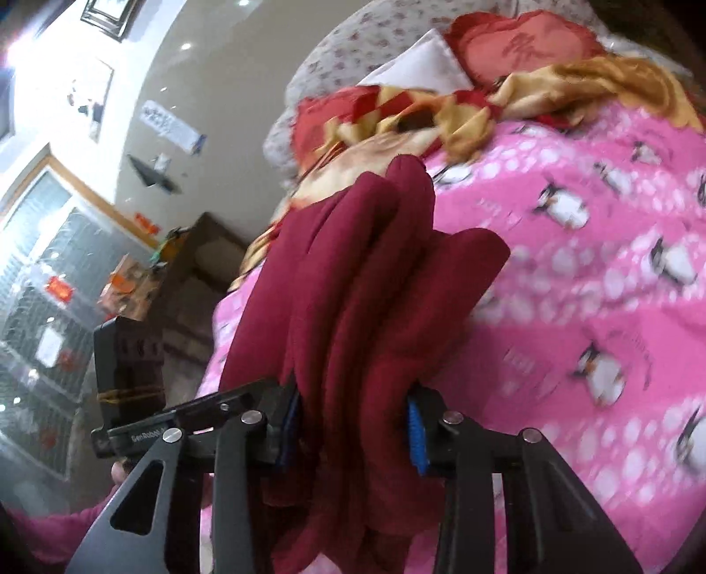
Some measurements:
Seen from the camera, the spot at pixel 260,186 lies at a depth of 144.7 centimeters.
Comparing how far the spot at pixel 384,69 and the spot at pixel 413,346 are from the camera, the nearer is the spot at pixel 413,346.
Relative to the camera, the spot at pixel 199,312 sits at a depth of 228.6 centimeters.
From where the picture was taken, the spot at pixel 554,174 is about 16.1 centimeters away.
Along the camera's viewing axis, the spot at pixel 162,119 is 103.2 centimeters out.
